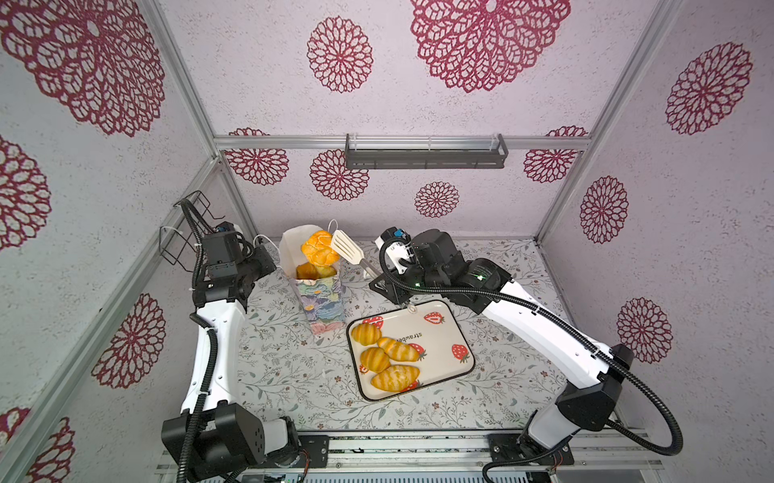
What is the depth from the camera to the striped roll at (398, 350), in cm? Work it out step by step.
Edges: (377, 342), (419, 357)
Physical size: about 13.5 cm
Size in pixels = sqrt((419 - 377)^2 + (357 - 342)^2) = 45 px
Focal length: about 300 px
Depth = focal length * physical size / size in pixels = 300 * 13.5 / 45 = 90.0 cm
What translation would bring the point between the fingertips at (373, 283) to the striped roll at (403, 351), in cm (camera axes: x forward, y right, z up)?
21.5, 8.2, -21.5
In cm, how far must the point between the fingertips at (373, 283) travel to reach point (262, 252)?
26.2
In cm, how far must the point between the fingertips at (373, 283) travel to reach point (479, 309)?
26.5
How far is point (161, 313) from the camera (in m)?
0.759
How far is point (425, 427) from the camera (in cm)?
80.0
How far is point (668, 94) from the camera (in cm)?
71.6
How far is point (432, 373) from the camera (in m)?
0.876
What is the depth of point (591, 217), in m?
0.993
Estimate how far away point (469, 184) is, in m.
1.095
